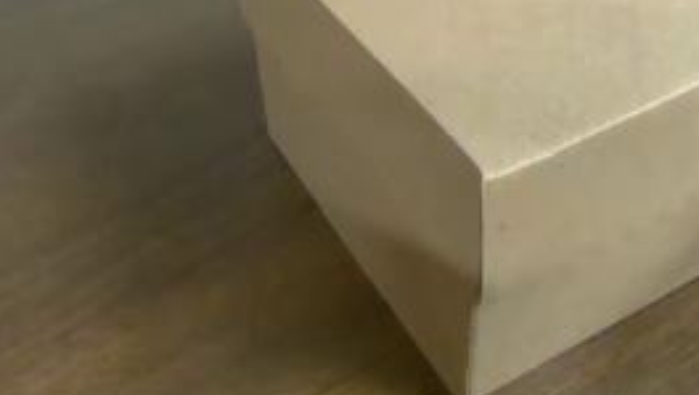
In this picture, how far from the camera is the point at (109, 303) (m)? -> About 0.284 metres.
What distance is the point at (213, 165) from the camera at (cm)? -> About 32.4 centimetres.
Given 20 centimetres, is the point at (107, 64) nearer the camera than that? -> No.
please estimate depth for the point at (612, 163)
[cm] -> About 19.5 centimetres.
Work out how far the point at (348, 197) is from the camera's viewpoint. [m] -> About 0.271 metres.
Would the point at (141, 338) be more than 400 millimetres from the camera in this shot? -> No.
